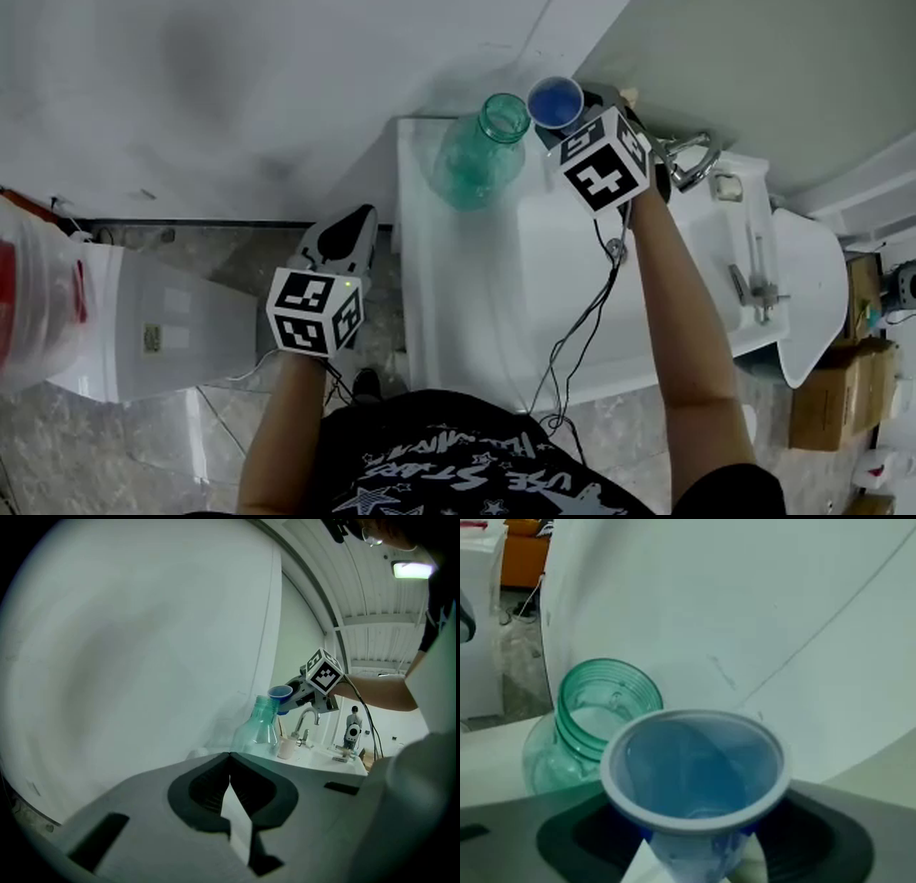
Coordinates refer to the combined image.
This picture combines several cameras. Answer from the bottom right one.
What depth does the camera see the point at <654, 527> at? Answer: 23 cm
Depth estimate for the point at <648, 620>, please. Answer: 26 cm
Can you tell me whether the point at <768, 631> or the cup at <695, 776> is closer to the camera? Answer: the cup at <695, 776>
